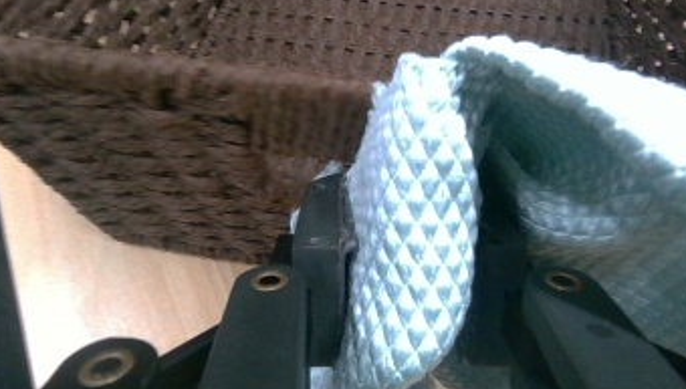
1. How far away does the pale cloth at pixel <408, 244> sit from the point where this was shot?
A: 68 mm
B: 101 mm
A
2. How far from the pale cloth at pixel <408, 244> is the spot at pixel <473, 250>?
12 mm
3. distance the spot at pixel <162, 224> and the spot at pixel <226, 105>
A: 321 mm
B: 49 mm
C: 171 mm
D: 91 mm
D
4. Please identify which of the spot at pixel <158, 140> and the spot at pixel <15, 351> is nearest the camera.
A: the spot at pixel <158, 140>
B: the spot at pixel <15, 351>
A
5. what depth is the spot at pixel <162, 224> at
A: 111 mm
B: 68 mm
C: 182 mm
C
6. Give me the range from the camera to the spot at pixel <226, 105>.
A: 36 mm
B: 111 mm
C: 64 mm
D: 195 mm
B
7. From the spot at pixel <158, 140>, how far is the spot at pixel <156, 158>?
11 mm
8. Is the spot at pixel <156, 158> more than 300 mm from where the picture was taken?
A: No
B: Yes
A
